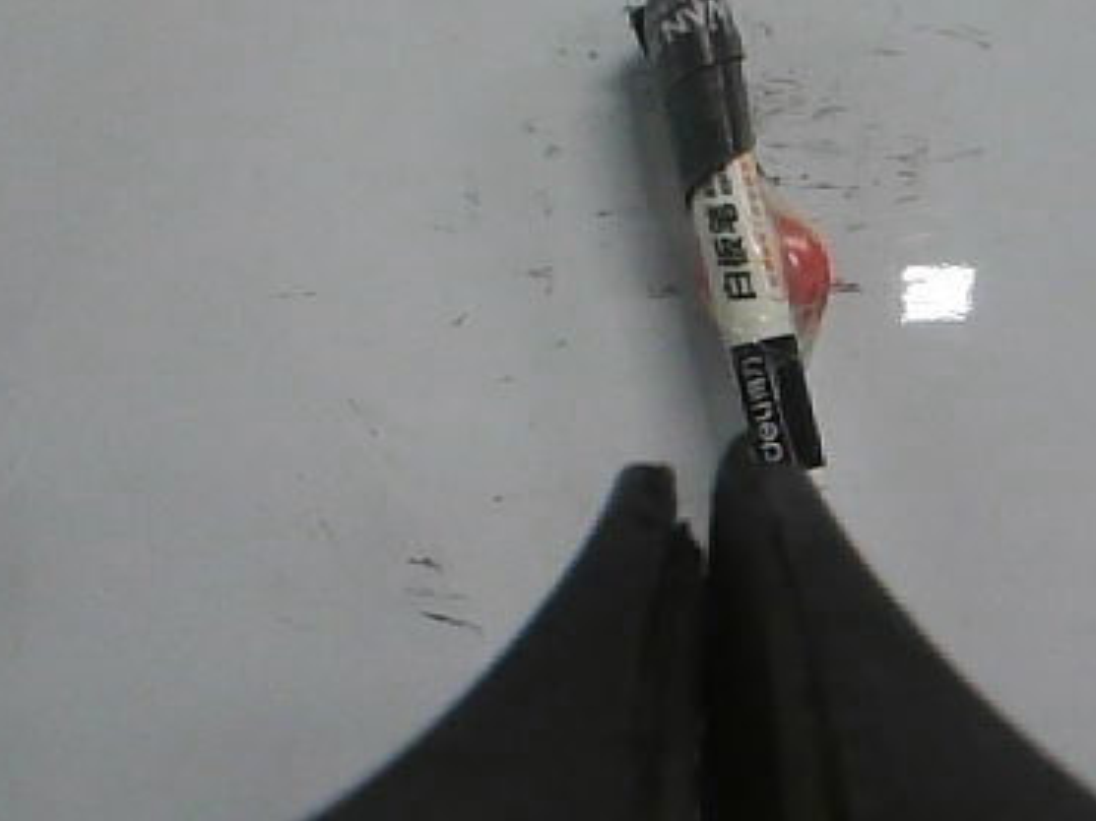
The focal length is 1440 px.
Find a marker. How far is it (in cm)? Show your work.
Pixel: (680, 22)
Endpoints: (696, 235), (778, 212)
Size in pixels = sqrt((778 - 696)**2 + (235 - 212)**2) = 85 px
True size ~ 1.8 cm
Depth = focal length * true size / size in pixels = 1440 * 1.8 / 85 = 30.5 cm
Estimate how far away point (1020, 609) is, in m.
0.312
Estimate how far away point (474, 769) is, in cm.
7.4
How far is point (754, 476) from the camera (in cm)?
11.7
